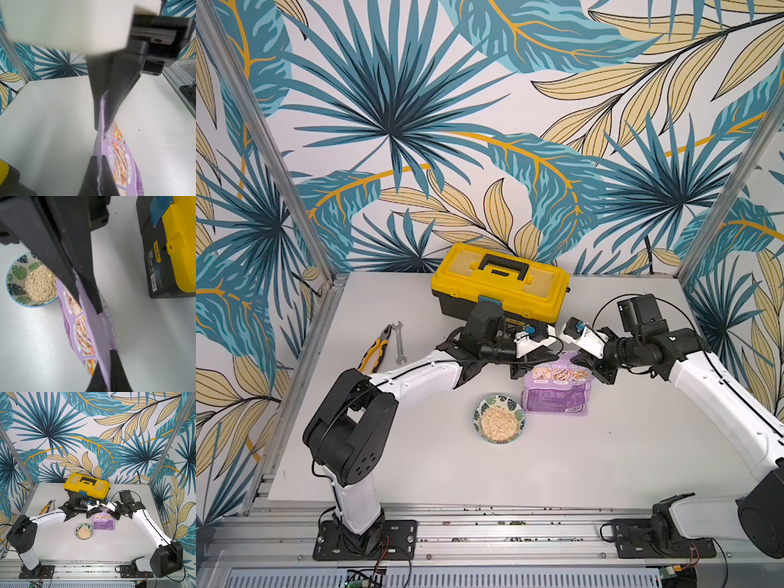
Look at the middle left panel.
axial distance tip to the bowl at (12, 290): 14.1 centimeters
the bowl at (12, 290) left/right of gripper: Left
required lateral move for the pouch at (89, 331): Left
